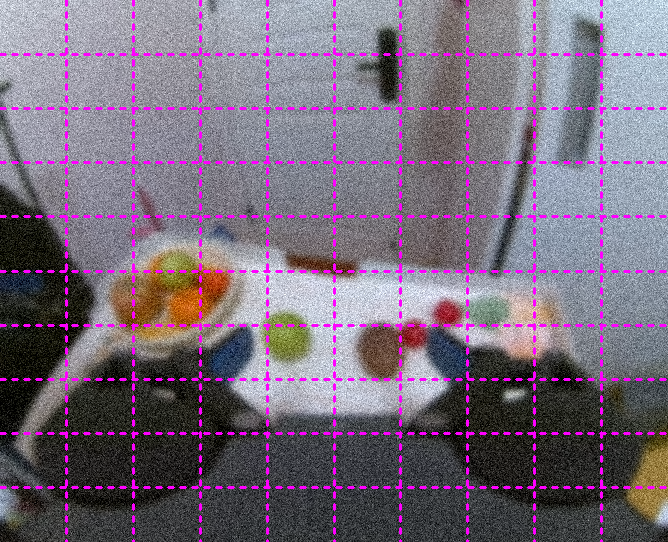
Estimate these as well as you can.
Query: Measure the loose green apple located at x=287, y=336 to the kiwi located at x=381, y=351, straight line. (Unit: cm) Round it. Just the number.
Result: 10
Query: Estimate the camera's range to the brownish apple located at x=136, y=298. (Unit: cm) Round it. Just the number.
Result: 34
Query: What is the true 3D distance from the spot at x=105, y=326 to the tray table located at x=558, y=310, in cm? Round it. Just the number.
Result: 63
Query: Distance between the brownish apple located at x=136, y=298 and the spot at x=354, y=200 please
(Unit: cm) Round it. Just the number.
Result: 113
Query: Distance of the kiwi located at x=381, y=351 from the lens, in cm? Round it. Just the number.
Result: 30
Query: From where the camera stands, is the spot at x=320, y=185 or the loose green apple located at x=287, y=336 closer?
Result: loose green apple located at x=287, y=336
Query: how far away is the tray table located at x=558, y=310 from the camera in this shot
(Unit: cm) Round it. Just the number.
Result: 31
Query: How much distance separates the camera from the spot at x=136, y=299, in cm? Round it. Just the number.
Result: 34
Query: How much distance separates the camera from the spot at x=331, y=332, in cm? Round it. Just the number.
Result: 36
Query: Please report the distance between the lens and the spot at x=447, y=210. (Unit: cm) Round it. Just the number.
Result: 127
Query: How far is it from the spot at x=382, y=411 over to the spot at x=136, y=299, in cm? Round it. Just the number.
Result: 32
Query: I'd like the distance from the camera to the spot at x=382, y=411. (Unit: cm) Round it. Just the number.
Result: 28
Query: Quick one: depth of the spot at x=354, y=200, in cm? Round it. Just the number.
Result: 137
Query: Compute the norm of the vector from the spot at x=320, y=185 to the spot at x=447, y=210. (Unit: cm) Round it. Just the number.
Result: 57
